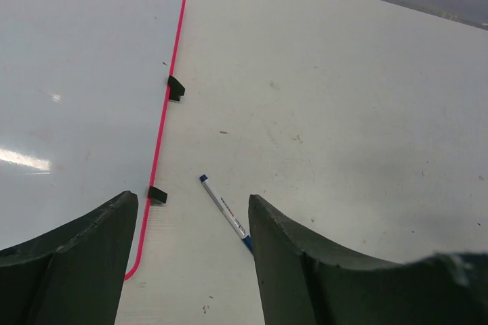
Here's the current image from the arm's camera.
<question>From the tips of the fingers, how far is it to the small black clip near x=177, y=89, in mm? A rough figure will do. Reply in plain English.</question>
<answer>About 282 millimetres straight-line.</answer>
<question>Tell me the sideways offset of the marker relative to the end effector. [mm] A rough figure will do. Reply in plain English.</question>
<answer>Looks like 26 millimetres right.</answer>
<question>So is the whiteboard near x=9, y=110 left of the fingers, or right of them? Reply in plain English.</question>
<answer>Left.</answer>
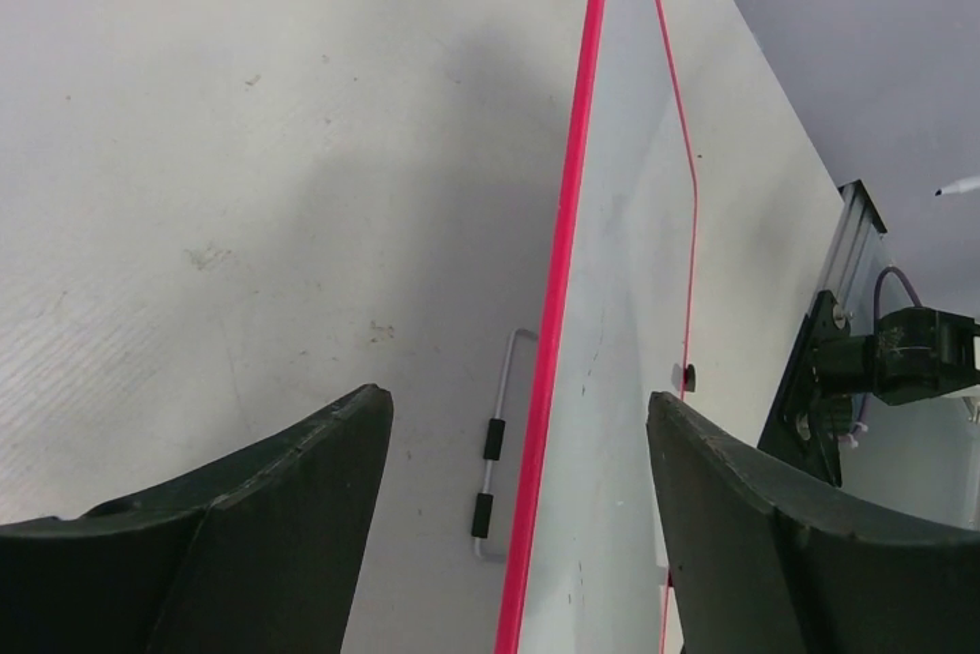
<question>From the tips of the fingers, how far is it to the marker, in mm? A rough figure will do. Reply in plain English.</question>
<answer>About 377 millimetres straight-line.</answer>
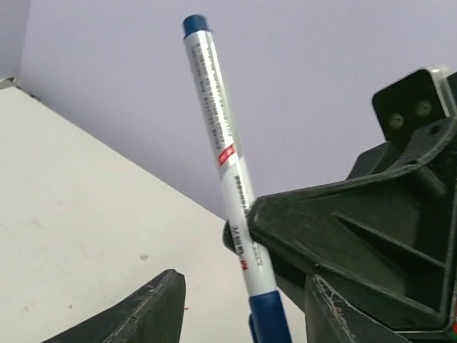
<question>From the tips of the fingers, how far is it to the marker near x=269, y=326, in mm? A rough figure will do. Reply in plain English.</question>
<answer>About 20 millimetres straight-line.</answer>
